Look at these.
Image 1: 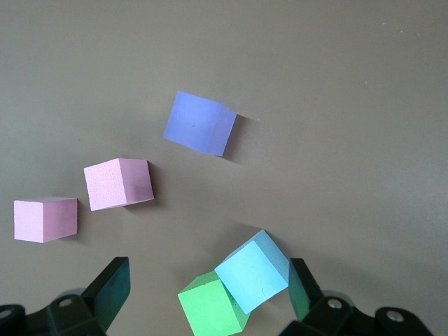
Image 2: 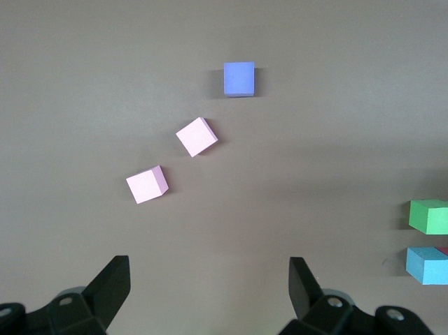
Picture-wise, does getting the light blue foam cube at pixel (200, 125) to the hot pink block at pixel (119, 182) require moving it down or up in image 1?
down
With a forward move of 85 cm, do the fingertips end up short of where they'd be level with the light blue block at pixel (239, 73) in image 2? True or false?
false
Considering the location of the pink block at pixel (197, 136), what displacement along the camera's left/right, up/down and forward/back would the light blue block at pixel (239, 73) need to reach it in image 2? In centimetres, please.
8.5 cm left, 12.2 cm down, 2.2 cm forward
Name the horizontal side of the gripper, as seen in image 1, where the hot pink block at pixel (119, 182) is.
left
